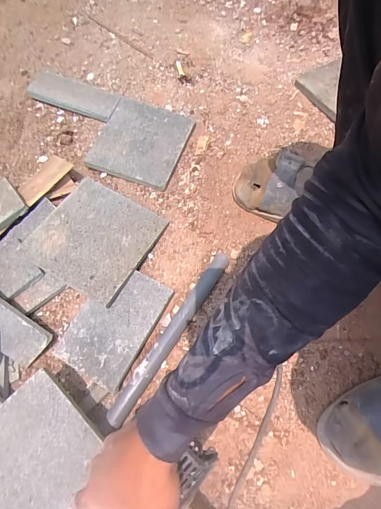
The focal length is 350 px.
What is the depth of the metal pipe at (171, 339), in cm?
45.7
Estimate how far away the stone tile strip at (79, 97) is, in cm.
60.4
